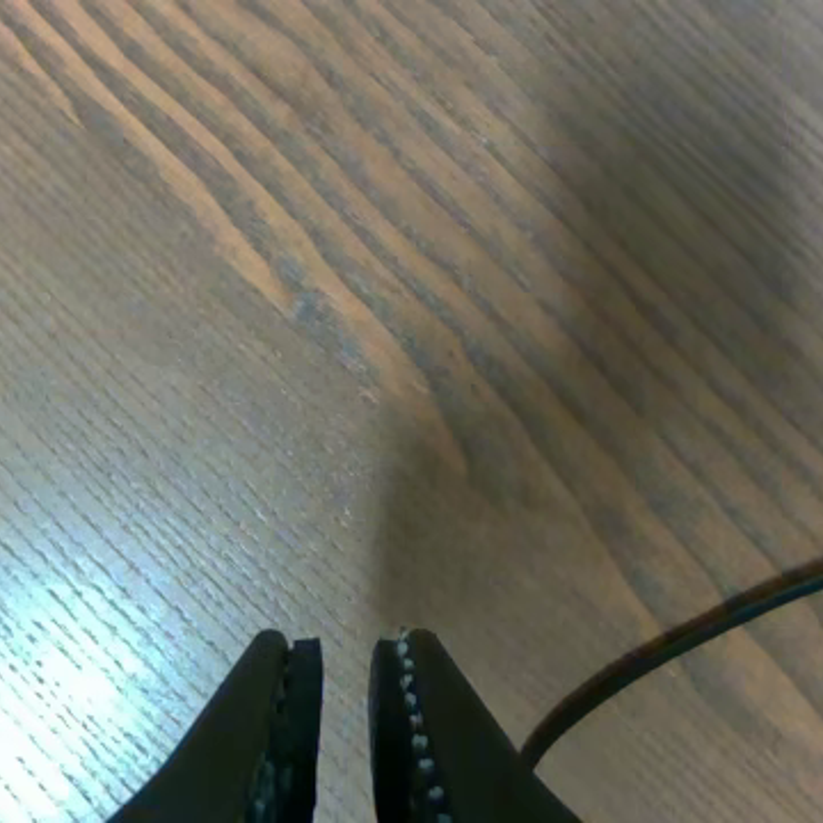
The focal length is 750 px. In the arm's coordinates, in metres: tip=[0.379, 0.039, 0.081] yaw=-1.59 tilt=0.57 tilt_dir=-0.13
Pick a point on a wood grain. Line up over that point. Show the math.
Wood grain: at (188, 321)
Going straight down, the gripper lands at: (318, 586)
Gap right in the image ≈ -0.034 m
Gap up in the image ≈ 0.066 m
Image right, in the arm's axes = (cos(yaw), sin(yaw)) = (cos(-1.59), sin(-1.59)) = (-0.019, -1.000)
Image up, in the arm's axes = (-sin(yaw), cos(yaw)) = (1.000, -0.019)
Move = gap right × image right + gap up × image up = -0.034 × (-0.019, -1.000) + 0.066 × (1.000, -0.019) = (0.067, 0.033) m
Goal = tip + move = (0.379, 0.039) + (0.067, 0.033) = (0.446, 0.072) m
Distance to move = √(0.067² + 0.033²) = 0.075 m
Lined up before the move (within 0.02 m)? 0.075 ≥ 0.02, so no
